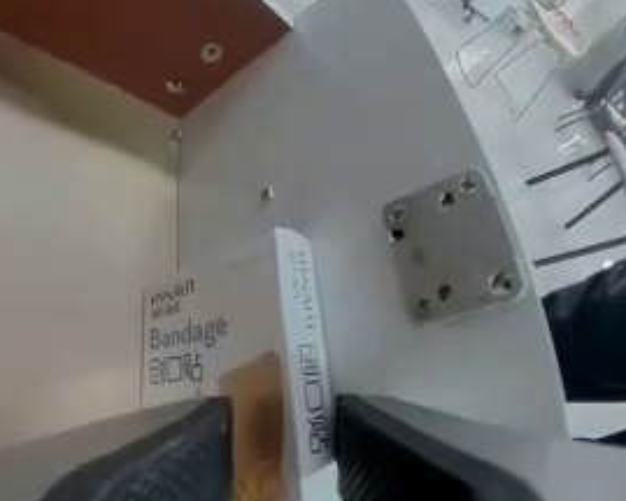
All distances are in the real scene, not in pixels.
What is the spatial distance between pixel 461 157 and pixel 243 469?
0.12 metres

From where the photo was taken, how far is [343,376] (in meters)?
0.11

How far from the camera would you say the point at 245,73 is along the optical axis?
0.562ft

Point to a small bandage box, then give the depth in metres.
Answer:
(289,462), 0.091 metres

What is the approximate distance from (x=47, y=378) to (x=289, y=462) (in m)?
0.09

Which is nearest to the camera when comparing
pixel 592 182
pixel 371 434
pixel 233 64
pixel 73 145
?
pixel 371 434

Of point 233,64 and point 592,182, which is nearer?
point 233,64

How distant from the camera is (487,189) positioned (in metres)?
0.09

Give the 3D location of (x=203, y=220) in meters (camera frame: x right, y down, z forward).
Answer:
(-0.053, -0.014, 0.164)

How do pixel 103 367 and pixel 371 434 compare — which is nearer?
pixel 371 434

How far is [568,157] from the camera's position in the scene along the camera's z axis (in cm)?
187.9

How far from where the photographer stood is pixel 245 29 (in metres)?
0.15

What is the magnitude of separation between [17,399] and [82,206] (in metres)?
0.08

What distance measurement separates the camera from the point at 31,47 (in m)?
0.12

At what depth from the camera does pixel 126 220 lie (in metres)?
0.15

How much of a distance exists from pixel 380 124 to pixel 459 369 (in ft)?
0.28

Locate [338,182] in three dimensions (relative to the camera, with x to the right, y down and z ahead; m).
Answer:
(0.009, -0.024, 0.125)

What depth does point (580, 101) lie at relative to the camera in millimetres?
2283
